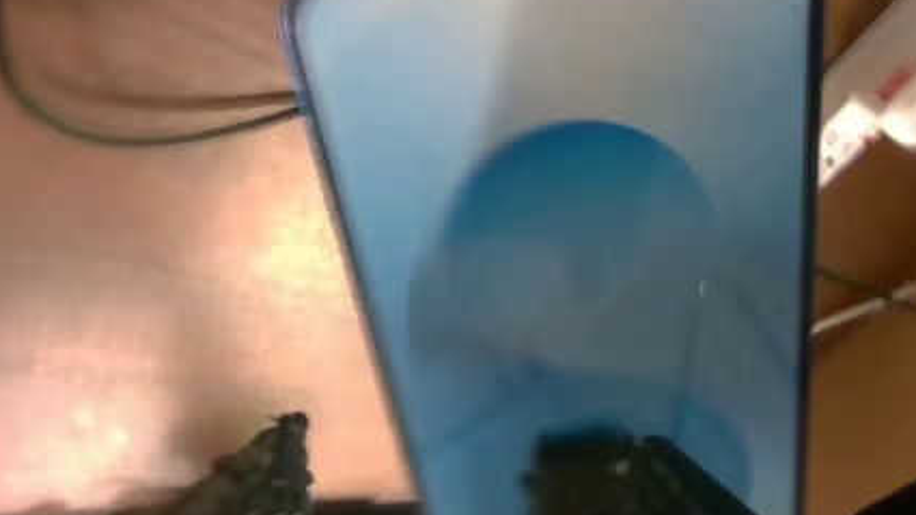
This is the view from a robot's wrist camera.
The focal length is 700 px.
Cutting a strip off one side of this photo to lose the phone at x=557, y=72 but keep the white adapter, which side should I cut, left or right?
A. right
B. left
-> B
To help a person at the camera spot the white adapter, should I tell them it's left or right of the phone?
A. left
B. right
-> B
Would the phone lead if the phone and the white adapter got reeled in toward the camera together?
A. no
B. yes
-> B
